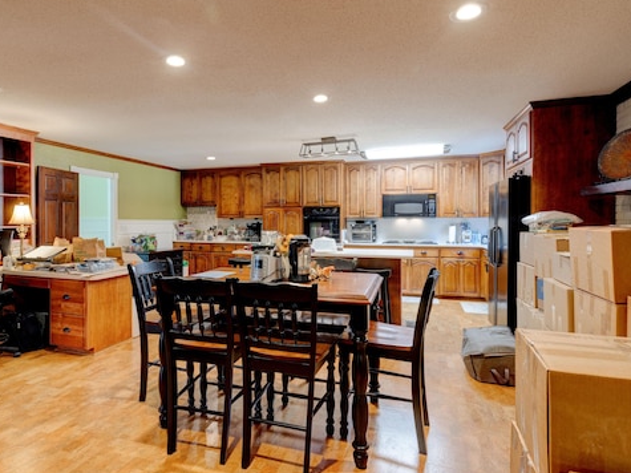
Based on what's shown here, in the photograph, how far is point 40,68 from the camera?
7.80ft

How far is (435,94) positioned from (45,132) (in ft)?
13.9

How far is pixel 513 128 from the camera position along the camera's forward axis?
13.8 feet

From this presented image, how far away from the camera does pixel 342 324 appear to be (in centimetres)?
254

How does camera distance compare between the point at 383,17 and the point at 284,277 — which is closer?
the point at 383,17

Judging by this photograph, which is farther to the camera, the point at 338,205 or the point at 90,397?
the point at 338,205

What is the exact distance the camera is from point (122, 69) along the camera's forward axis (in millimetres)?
2463

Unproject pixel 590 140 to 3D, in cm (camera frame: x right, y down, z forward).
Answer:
(234, -84, 354)

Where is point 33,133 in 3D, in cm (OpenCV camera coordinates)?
(-329, -120, 417)

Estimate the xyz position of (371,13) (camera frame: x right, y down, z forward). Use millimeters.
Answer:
(266, -1093, 1889)

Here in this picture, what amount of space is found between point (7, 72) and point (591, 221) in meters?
4.73

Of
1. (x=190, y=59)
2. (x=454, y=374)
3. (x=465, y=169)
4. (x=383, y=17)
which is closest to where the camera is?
(x=383, y=17)

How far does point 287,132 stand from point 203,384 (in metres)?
3.05

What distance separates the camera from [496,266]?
175 inches

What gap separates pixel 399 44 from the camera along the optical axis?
2.25 meters

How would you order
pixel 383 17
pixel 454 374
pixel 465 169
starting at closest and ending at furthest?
pixel 383 17, pixel 454 374, pixel 465 169

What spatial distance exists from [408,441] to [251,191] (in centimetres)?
554

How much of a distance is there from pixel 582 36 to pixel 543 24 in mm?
352

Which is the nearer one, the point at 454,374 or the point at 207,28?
the point at 207,28

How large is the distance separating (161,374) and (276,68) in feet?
6.99

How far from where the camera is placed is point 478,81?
295 centimetres

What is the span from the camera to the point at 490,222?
4.72 m

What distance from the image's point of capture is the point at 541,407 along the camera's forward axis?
0.92 metres
